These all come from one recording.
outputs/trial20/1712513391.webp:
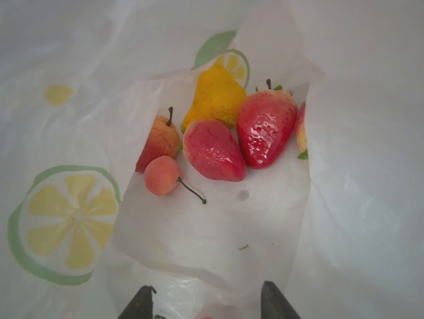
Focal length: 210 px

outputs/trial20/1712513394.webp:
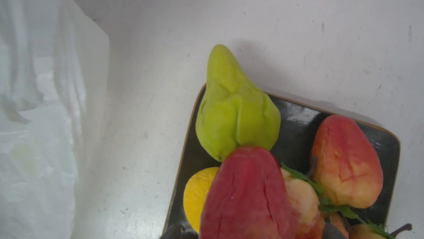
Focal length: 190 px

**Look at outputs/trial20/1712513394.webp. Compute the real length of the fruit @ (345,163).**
6.8 cm

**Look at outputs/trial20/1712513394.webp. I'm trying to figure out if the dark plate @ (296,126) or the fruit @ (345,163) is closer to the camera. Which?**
the fruit

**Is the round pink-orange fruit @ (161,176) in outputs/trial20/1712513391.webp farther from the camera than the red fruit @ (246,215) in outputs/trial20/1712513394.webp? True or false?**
true

